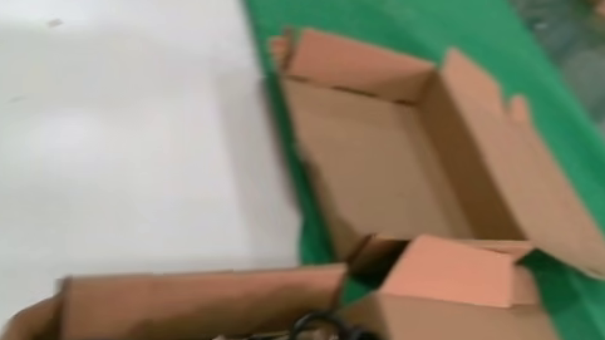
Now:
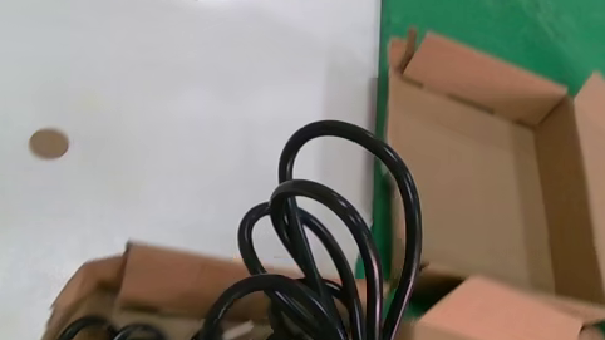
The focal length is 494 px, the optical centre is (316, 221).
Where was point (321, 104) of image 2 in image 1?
[217, 112]
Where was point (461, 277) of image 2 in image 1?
[405, 239]
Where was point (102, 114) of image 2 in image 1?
out of view
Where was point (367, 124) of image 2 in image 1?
[268, 124]
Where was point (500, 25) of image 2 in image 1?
[356, 21]
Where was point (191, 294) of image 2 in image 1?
[145, 323]
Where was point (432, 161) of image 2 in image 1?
[338, 147]
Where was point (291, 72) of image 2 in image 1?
[178, 85]
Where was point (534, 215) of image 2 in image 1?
[438, 179]
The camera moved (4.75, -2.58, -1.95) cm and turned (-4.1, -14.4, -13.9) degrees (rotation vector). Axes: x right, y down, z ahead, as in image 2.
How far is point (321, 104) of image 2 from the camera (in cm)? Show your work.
Same point in image 1: (217, 112)
Lens distortion: small
Corrected for the turn = (217, 112) rotated by (4.1, 14.4, 13.9) degrees = (374, 70)
Shift in x = 374 - 321 = 53 px
Pixels from centre = 374 - 316 = 58 px
Depth = (focal length * move right - pixels from centre * move ahead) / shift = (494 * 4.75 - 58 * (-1.95)) / 53 = (2346.5 - (-113.1)) / 53 = 2459.6 / 53 = 46.4 cm
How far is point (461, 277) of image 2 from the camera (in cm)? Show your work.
Same point in image 1: (405, 239)
Lens distortion: small
Corrected for the turn = (405, 239) rotated by (4.1, 14.4, 13.9) degrees = (537, 242)
Shift in x = 537 - 461 = 76 px
Pixels from centre = 537 - 316 = 221 px
Depth = (focal length * move right - pixels from centre * move ahead) / shift = (494 * 4.75 - 221 * (-1.95)) / 76 = (2346.5 - (-430.95)) / 76 = 2777.45 / 76 = 36.5 cm
